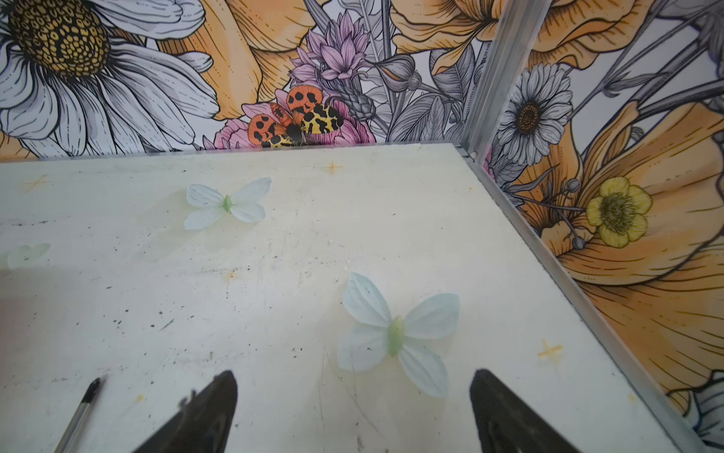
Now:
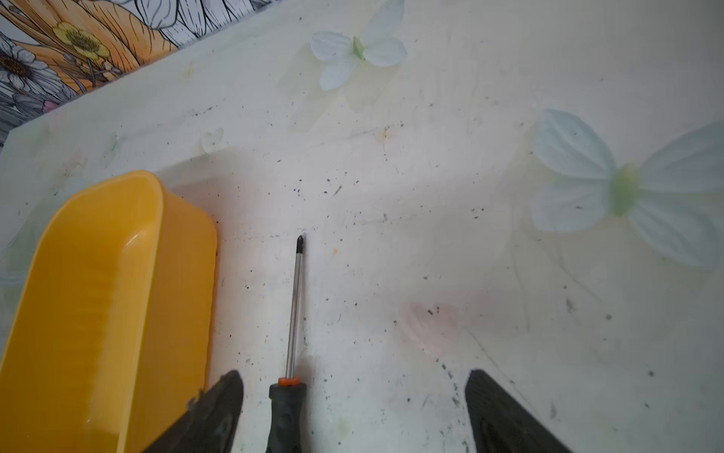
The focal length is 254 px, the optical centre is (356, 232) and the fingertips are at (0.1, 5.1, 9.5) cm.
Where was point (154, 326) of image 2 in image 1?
out of view
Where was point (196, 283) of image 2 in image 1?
out of view
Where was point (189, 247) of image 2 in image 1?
out of view
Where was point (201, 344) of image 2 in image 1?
out of view
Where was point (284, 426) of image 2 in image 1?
out of view
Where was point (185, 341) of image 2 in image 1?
out of view
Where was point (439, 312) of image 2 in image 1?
out of view
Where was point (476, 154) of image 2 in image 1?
[302, 300]
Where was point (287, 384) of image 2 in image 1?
out of view
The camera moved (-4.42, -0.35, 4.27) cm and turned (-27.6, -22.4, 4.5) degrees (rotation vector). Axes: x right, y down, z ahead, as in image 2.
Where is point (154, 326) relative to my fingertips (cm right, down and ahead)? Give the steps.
Match in image 1: out of view, so can't triangulate
Depth by eye ≈ 16.6 cm
Right of the camera ≈ -13.2 cm
Down from the camera ≈ 5.7 cm
Offset = (right, down, depth) - fingertips = (-13.2, 5.7, 16.6) - (0.1, 5.1, 9.5) = (-13.3, 0.6, 7.1) cm
Between the fingers? no
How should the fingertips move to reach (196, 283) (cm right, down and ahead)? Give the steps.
Match in image 1: out of view, so can't triangulate
Depth by eye ≈ 20.7 cm
Right of the camera ≈ -13.1 cm
Down from the camera ≈ 3.8 cm
Offset = (right, down, depth) - fingertips = (-13.1, 3.8, 20.7) - (0.1, 5.1, 9.5) = (-13.2, -1.3, 11.2) cm
Between the fingers? no
